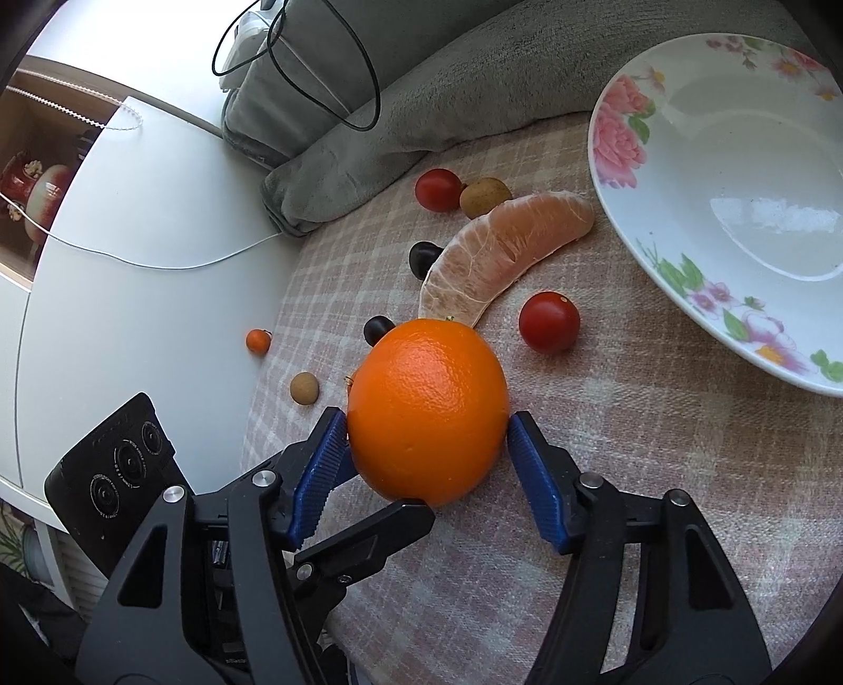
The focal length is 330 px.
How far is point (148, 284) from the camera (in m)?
0.308
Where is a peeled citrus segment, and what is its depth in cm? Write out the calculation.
Pixel: (493, 251)
Opposite edges: (471, 220), (518, 277)
Size in the image = sqrt((518 - 471)**2 + (277 - 220)**2) = 74 px
Physical size ~ 3.6 cm
Depth = focal length * physical size / size in the image = 330 * 3.6 / 74 = 16.1 cm
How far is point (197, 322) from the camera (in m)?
0.362
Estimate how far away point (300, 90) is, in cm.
22.0
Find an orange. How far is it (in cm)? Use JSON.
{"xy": [428, 400], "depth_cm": 10.2}
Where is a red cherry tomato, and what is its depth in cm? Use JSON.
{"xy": [548, 322], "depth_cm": 11.5}
